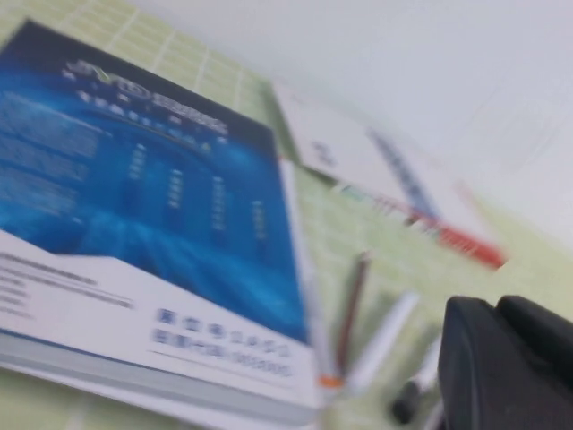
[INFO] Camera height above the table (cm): 21.0
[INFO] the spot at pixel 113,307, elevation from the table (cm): 3.9
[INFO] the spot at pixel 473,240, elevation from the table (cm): 1.7
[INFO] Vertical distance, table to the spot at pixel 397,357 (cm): 0.0
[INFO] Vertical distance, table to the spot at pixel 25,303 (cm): 3.9
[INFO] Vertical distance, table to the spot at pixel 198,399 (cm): 2.5
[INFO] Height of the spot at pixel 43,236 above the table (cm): 4.0
